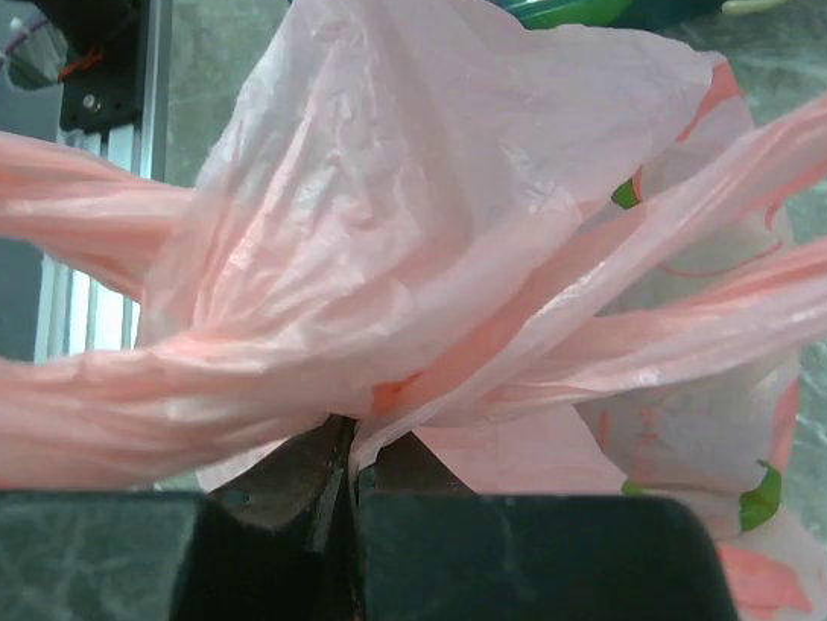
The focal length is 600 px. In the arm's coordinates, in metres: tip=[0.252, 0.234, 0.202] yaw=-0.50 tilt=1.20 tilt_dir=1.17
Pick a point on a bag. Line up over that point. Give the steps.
Bag: at (760, 495)
Where the gripper would land: (364, 389)
Error right in the picture: about 0.111 m
Error up in the picture: about -0.025 m
Picture right, in the arm's axes = (cos(yaw), sin(yaw)) = (cos(-0.50), sin(-0.50)) = (0.878, -0.479)
Picture up, in the arm's axes = (-sin(yaw), cos(yaw)) = (0.479, 0.878)
Move = error right * picture right + error up * picture up = 0.111 * (0.878, -0.479) + (-0.025) * (0.479, 0.878) = (0.085, -0.075) m
Goal = tip + move = (0.252, 0.234) + (0.085, -0.075) = (0.337, 0.159) m
Length of the move = sqrt(0.085^2 + (-0.075)^2) = 0.113 m
Already lined up (within 0.02 m)? 0.113 >= 0.02, so no
